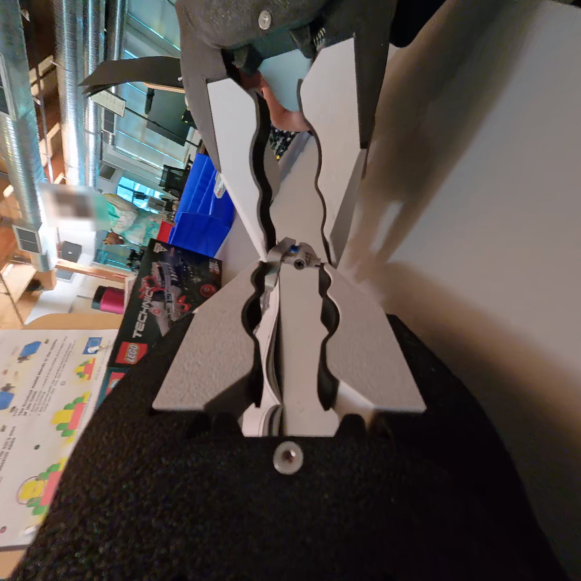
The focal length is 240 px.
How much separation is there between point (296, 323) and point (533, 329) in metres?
0.161

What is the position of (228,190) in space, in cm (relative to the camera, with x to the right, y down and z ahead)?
(-3.6, -5.8, 14.1)

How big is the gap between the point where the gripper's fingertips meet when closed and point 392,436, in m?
0.110

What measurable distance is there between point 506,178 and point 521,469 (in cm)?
11.8

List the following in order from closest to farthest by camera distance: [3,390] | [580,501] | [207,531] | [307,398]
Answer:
[207,531] < [580,501] < [307,398] < [3,390]

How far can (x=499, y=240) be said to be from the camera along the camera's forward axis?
107mm

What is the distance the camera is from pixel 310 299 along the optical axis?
216 mm

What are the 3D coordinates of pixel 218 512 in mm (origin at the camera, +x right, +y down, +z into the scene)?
(-13, 39, 43)

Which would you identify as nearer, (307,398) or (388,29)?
(388,29)

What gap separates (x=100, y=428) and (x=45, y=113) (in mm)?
6719

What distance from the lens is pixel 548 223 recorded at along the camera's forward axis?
95 mm

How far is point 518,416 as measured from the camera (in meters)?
0.088

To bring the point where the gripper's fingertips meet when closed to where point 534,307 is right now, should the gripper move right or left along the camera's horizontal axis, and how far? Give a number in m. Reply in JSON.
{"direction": "right", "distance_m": 0.092}

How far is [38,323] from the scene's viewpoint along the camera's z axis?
1.442 feet

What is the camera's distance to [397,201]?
0.161 meters

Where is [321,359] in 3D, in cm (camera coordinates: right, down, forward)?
(1.0, 2.2, 7.7)

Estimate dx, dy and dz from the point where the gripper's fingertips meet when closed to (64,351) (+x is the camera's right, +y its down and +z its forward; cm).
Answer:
(-38.8, 11.9, 26.5)

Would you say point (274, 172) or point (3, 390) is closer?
point (274, 172)

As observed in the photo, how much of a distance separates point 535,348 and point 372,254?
0.320 feet

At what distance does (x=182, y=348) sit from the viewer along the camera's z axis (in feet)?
0.262

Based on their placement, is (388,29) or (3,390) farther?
(3,390)

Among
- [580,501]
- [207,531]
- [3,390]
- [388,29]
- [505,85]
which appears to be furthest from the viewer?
[3,390]

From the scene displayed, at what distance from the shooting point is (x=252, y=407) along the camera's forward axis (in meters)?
0.242

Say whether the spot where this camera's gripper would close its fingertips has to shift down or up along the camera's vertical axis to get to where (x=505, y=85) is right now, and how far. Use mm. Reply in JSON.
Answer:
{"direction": "up", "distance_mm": 88}

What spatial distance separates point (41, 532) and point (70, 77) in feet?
21.725

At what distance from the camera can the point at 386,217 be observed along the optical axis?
16.6 centimetres

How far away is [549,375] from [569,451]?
2.3 cm
